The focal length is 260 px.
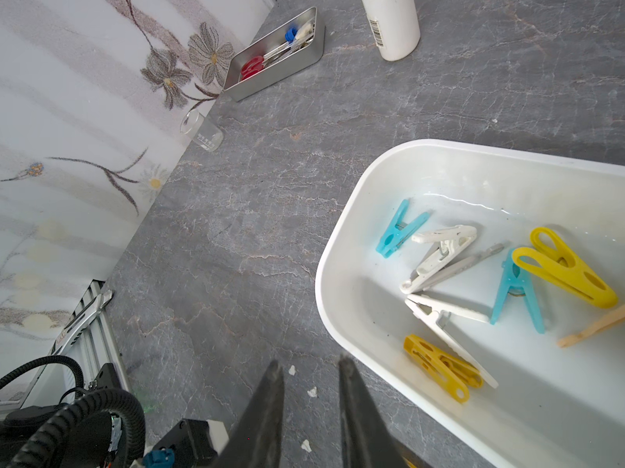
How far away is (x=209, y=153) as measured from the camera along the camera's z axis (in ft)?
1.649

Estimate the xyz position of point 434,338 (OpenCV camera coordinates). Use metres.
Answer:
(0.099, 0.079, 0.220)

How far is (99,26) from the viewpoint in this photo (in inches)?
16.82

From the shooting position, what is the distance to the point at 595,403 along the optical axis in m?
0.168

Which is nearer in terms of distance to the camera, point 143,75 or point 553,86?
point 553,86

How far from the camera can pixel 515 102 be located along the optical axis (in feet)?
0.819

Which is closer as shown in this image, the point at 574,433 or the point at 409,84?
the point at 574,433

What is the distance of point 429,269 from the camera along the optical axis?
0.737 feet

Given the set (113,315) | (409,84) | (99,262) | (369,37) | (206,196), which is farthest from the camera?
(99,262)

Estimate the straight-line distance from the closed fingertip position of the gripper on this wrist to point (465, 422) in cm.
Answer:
11.9

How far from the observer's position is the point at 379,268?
0.861 feet

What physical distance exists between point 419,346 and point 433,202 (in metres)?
0.122

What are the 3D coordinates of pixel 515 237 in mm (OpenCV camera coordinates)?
(160, 2, 213)

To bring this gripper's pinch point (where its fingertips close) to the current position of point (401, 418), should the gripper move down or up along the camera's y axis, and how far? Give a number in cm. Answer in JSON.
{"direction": "down", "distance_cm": 8.9}

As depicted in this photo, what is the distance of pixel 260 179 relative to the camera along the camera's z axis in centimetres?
39.9

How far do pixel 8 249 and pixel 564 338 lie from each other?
76.7 cm

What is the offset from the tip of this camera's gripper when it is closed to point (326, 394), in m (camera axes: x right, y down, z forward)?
(0.015, 0.092, 0.156)

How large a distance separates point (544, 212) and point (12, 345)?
2.832 feet

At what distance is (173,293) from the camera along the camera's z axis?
42.0cm

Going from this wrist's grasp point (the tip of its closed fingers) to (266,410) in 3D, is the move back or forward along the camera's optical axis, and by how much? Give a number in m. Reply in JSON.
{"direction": "back", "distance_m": 0.022}

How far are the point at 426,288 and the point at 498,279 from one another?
2.05 inches

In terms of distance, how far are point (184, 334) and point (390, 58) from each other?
448 millimetres

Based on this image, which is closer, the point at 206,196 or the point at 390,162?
the point at 390,162

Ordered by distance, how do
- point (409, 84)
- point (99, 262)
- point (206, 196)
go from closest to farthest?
1. point (409, 84)
2. point (206, 196)
3. point (99, 262)

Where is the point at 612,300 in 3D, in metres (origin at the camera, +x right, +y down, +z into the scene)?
(0.185, 0.038, 0.170)

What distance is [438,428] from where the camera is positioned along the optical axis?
204mm
